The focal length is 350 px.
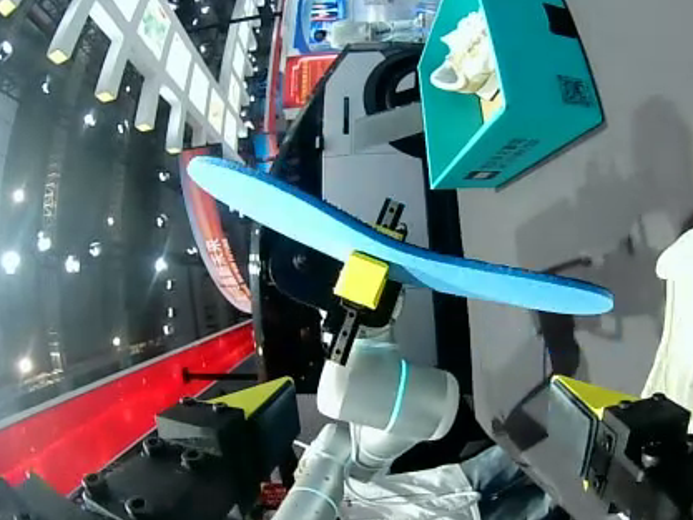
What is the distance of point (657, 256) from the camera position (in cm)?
25.6

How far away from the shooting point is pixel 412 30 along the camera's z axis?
14.399 ft

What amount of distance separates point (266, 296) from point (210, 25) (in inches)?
276.65

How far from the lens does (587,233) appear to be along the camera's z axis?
1.255ft

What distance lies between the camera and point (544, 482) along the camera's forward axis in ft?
1.63

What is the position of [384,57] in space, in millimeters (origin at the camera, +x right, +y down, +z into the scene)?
(259, -1797, 2756)

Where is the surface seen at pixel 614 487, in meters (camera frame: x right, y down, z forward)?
(0.058, 0.054, 0.051)

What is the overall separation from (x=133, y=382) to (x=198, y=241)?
295.9 cm

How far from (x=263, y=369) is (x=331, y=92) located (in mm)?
2327

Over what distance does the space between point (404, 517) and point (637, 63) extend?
1441mm

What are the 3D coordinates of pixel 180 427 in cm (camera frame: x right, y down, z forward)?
(-4.4, 4.1, 7.4)

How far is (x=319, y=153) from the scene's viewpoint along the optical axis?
268.8 cm

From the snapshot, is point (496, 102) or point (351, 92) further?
point (351, 92)

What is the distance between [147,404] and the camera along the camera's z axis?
5.16 metres

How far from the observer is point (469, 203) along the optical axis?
2.807 ft

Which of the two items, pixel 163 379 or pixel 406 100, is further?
pixel 163 379

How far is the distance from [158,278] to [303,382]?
16.060 feet

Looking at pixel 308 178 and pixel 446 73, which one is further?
pixel 308 178

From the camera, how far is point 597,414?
0.208 feet

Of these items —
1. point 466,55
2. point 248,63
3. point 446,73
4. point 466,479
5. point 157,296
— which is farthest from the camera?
point 248,63

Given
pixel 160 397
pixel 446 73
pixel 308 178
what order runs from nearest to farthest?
pixel 446 73 → pixel 308 178 → pixel 160 397

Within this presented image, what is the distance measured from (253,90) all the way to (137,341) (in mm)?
5595

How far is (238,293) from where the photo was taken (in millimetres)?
6583
